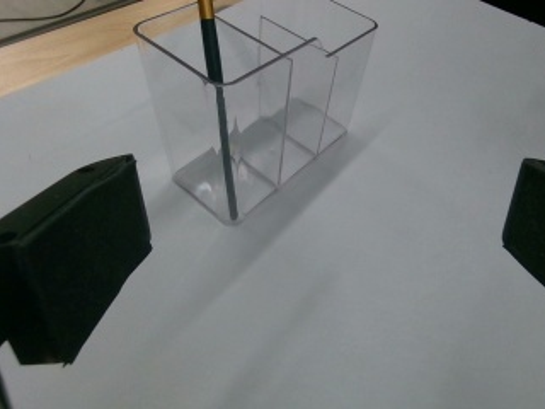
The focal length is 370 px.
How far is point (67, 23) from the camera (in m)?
1.503
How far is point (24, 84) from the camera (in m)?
0.311
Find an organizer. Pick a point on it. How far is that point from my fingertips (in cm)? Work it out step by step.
Where the fingertips would meet: pixel (321, 188), depth ~ 10.8 cm
Organizer: pixel (295, 80), depth ~ 18.1 cm
Forward = object depth - fingertip depth = 18.1 - 10.8 = 7.3 cm
Right of the fingertips ~ -0.9 cm
Down from the fingertips ~ -5.6 cm
Straight-line distance = sqrt(forward**2 + right**2 + down**2) = sqrt(7.3**2 + (-0.9)**2 + (-5.6)**2) = 9.2 cm
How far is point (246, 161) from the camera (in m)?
0.190
